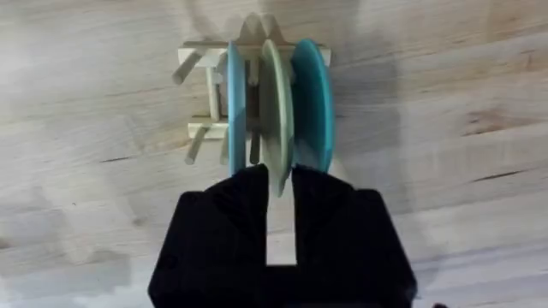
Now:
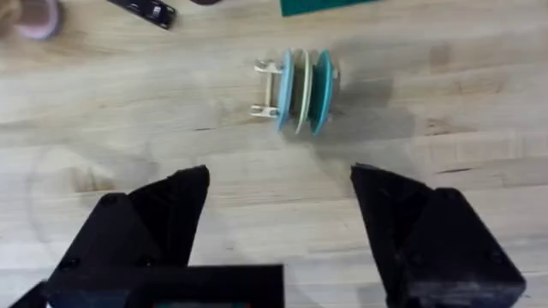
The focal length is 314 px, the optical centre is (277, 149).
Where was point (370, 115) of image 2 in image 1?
[382, 114]
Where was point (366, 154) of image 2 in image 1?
[371, 168]
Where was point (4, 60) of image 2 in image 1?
out of view
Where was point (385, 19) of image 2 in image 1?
out of view
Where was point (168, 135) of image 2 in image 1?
[64, 173]
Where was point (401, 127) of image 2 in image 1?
[428, 128]
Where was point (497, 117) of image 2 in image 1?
out of view
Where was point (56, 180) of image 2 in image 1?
out of view
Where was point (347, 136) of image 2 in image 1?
[346, 148]
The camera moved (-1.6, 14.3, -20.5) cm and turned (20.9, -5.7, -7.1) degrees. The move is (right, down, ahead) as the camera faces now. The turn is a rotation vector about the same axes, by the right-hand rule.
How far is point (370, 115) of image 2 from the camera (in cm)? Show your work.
Same point in image 1: (382, 114)
Lens distortion: small
Without the rotation = (382, 114) rotated by (-20.9, 5.7, 7.1) degrees = (419, 248)
Disparity in y = 248 - 115 = 133 px
Pixels from centre = 248 - 149 = 99 px
Depth = (focal length · move down - pixels from centre · move ahead) / disparity = (314 · 14.3 - 99 · (-20.5)) / 133 = (4490.2 - (-2029.5)) / 133 = 6519.7 / 133 = 49.0 cm
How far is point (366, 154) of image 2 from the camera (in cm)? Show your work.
Same point in image 1: (371, 168)
Lens distortion: small
Without the rotation = (371, 168) rotated by (-20.9, 5.7, 7.1) degrees = (407, 310)
Disparity in y = 310 - 154 = 156 px
Pixels from centre = 310 - 149 = 161 px
Depth = (focal length · move down - pixels from centre · move ahead) / disparity = (314 · 14.3 - 161 · (-20.5)) / 156 = (4490.2 - (-3300.5)) / 156 = 7790.7 / 156 = 49.9 cm
